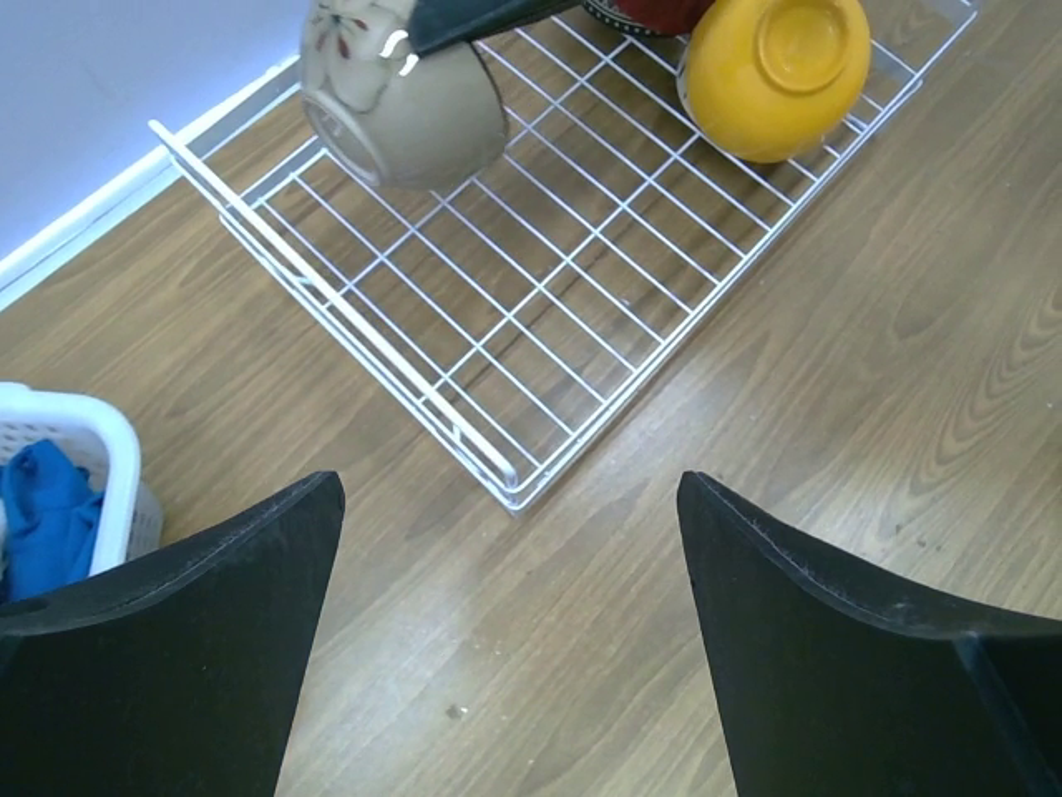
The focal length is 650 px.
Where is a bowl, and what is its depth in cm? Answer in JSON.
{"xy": [772, 73], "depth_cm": 36.4}
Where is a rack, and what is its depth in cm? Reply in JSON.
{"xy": [515, 306], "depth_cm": 44.2}
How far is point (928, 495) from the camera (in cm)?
41.0
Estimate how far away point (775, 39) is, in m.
0.360
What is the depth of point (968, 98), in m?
0.499
